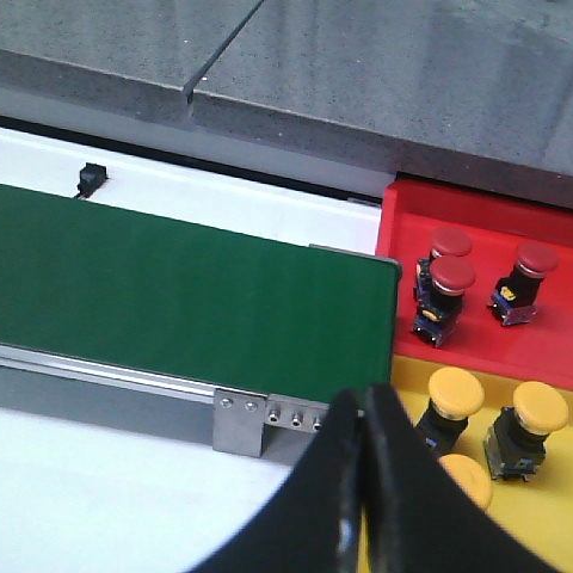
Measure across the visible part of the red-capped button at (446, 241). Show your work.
Actual span ≈ 3.5 cm
Opposite edges: (431, 241), (470, 241)
Span in pixels = 470 - 431 = 39 px
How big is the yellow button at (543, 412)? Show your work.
Actual span ≈ 3.6 cm
Opposite edges: (525, 382), (555, 430)
Span in pixels = sqrt((555 - 525)^2 + (430 - 382)^2) = 57 px
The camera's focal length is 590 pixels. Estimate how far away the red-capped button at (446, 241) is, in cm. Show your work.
Distance from the camera = focal length * actual span / span in pixels = 590 * 3.5 / 39 = 52.9 cm
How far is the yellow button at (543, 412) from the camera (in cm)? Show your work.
Distance from the camera = focal length * actual span / span in pixels = 590 * 3.6 / 57 = 37.3 cm
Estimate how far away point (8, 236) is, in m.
0.43
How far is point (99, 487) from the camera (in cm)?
37.9
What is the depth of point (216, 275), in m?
0.44
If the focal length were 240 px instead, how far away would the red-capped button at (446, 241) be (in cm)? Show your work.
Distance from the camera = focal length * actual span / span in pixels = 240 * 3.5 / 39 = 21.5 cm
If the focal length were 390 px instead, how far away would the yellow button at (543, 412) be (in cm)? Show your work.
Distance from the camera = focal length * actual span / span in pixels = 390 * 3.6 / 57 = 24.6 cm
